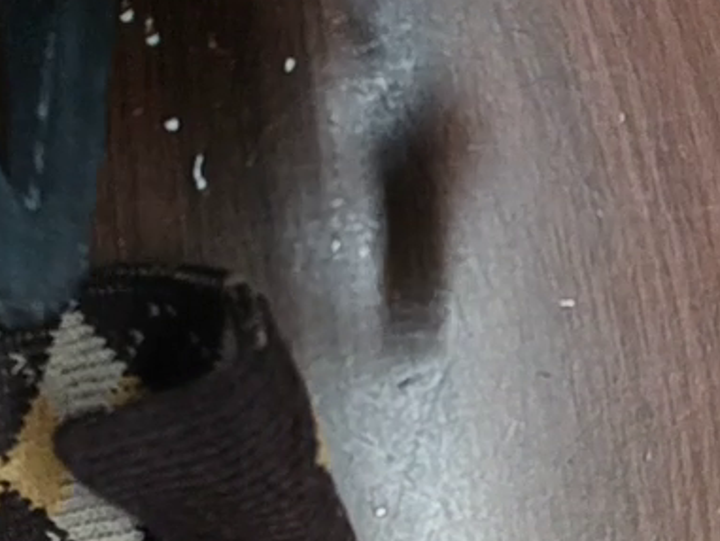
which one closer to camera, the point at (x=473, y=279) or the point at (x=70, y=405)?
point at (x=70, y=405)

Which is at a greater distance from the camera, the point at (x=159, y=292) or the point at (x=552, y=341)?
point at (x=552, y=341)

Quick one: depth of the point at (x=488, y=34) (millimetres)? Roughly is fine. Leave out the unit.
114

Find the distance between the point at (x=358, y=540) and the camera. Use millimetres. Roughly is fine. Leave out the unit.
93

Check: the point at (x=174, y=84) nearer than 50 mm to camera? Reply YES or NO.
NO

